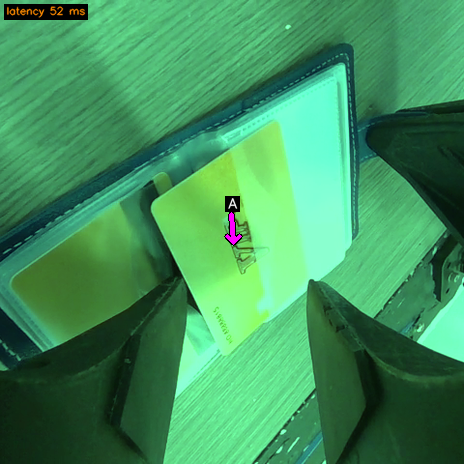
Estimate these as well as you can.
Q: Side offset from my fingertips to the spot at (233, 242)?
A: Left 0.3 cm
